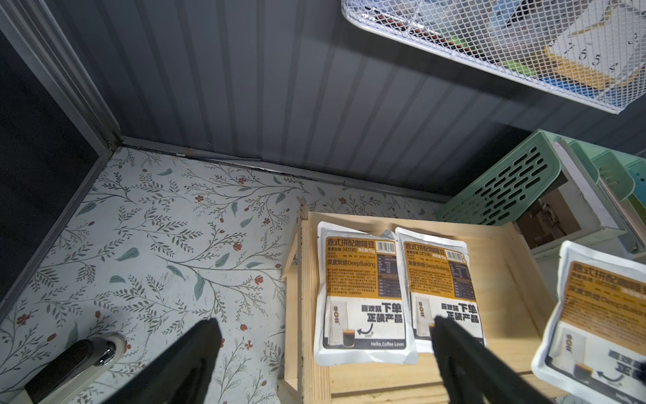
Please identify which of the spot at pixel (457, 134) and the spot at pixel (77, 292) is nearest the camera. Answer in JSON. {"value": "spot at pixel (77, 292)"}
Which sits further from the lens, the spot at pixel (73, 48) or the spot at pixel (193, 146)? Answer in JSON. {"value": "spot at pixel (193, 146)"}
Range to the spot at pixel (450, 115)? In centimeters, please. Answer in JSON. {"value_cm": 45.9}
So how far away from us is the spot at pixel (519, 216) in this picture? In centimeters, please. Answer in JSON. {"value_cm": 39.2}
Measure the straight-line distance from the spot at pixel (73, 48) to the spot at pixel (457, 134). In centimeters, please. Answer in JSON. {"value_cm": 72.1}
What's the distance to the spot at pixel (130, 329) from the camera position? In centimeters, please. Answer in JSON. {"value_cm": 33.8}
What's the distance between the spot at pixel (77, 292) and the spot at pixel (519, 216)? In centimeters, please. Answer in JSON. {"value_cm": 72.2}
